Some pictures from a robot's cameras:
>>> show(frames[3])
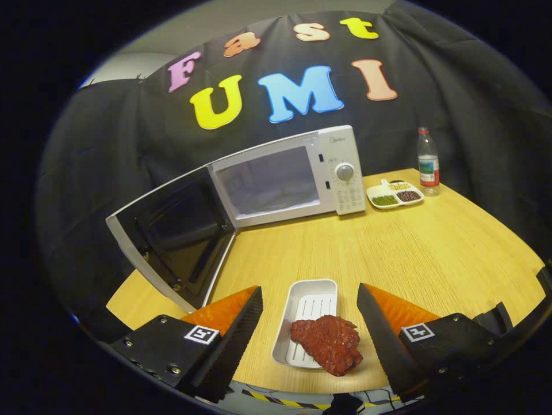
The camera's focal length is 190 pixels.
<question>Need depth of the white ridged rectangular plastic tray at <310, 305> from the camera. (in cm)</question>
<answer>The depth of the white ridged rectangular plastic tray at <310, 305> is 23.2 cm.</answer>
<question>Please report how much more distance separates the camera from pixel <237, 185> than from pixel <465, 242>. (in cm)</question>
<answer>Pixel <237, 185> sits deeper in the scene than pixel <465, 242>, by 31.4 cm.</answer>
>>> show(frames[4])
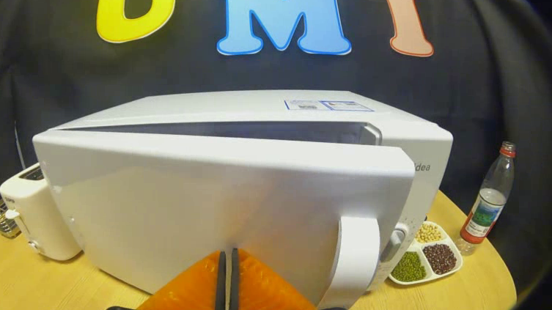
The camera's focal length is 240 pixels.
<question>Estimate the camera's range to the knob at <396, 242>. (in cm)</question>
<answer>Looking through the camera, the knob at <396, 242> is about 16.9 cm away.</answer>
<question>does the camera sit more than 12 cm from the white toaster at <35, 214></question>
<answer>yep</answer>
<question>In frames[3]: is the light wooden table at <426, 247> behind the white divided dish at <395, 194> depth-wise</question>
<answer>nope</answer>
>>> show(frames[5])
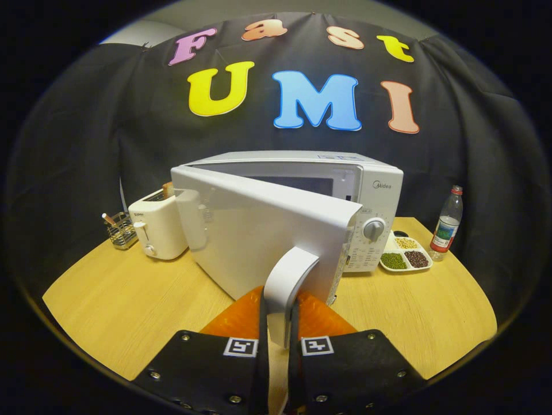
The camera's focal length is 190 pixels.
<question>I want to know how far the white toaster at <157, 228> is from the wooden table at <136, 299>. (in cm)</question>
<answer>The white toaster at <157, 228> and the wooden table at <136, 299> are 20.1 cm apart.</answer>
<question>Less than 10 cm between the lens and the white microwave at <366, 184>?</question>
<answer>nope</answer>
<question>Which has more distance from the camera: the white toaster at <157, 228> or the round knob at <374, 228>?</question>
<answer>Between the white toaster at <157, 228> and the round knob at <374, 228>, the one that lies farther from the camera is the white toaster.</answer>
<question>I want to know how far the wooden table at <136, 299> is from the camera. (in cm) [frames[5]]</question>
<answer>In camera coordinates, the wooden table at <136, 299> has a depth of 26.4 cm.</answer>
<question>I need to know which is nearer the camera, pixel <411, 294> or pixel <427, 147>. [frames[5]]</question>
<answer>For pixel <411, 294> versus pixel <427, 147>, closer to the camera is pixel <411, 294>.</answer>
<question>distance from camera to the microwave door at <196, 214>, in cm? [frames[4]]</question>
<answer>The microwave door at <196, 214> is at a depth of 13.0 cm.</answer>
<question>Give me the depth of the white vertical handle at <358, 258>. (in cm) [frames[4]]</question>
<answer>From the lens, the white vertical handle at <358, 258> is about 10.1 cm away.</answer>
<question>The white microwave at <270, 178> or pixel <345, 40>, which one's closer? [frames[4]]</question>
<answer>Depth-wise, of pixel <345, 40> and the white microwave at <270, 178>, the nearer is the white microwave at <270, 178>.</answer>
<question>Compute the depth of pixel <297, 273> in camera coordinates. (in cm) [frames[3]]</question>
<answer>The scene depth at pixel <297, 273> is 31.4 cm.</answer>
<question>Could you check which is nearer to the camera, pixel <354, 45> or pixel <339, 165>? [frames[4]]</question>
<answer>Between pixel <354, 45> and pixel <339, 165>, the one that comes first in depth is pixel <339, 165>.</answer>
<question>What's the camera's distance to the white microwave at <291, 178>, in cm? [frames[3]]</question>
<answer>Seen from the camera, the white microwave at <291, 178> lies at a depth of 46.7 cm.</answer>
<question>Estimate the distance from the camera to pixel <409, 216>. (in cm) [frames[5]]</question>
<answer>The depth of pixel <409, 216> is 66.9 cm.</answer>
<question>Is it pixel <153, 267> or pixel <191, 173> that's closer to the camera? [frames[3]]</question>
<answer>Comparing pixel <153, 267> and pixel <191, 173>, the smaller distance from the camera belongs to pixel <153, 267>.</answer>
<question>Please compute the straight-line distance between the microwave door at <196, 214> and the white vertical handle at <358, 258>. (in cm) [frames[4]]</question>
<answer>A string stretched from the microwave door at <196, 214> to the white vertical handle at <358, 258> would measure 9.3 cm.</answer>
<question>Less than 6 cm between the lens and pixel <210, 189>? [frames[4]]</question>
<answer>nope</answer>
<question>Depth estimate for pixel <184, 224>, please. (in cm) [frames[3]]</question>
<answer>Pixel <184, 224> appears at a camera distance of 34.1 cm.</answer>
